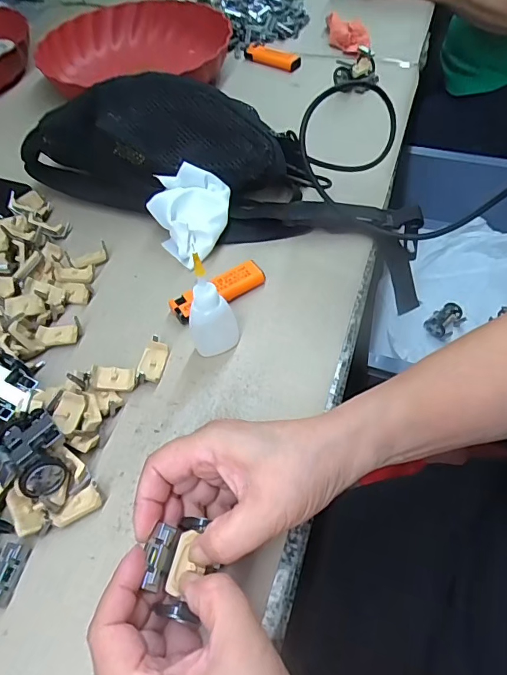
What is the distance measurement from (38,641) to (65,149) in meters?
0.416

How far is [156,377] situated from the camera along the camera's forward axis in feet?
1.128

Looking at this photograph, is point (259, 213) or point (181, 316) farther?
point (259, 213)

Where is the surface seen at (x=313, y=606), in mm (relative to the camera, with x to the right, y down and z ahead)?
(48, 215, 371)

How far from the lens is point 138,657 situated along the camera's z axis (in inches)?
7.72

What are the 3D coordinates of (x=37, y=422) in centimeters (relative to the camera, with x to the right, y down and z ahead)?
(-13.8, 5.4, 29.6)

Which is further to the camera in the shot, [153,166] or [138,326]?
[153,166]

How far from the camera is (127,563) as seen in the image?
22.9cm

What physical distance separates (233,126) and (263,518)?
1.115 feet

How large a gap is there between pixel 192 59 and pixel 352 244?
1.515 ft

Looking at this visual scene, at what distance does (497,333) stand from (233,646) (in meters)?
0.225

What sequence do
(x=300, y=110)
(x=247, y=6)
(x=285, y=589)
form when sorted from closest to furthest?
(x=285, y=589)
(x=300, y=110)
(x=247, y=6)

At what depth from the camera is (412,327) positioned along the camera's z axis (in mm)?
666

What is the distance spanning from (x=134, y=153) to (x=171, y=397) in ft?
0.756

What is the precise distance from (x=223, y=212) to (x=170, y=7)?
464 mm

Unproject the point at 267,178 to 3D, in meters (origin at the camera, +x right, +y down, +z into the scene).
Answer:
(0.013, -0.146, 0.425)

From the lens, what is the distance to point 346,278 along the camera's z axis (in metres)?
0.396

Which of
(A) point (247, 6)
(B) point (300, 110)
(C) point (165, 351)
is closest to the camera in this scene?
(C) point (165, 351)

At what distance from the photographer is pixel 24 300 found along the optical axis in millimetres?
378

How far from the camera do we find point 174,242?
415 millimetres

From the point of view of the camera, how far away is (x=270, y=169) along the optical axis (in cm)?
41.9

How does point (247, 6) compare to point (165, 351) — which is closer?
point (165, 351)

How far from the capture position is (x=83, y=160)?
45.8 cm
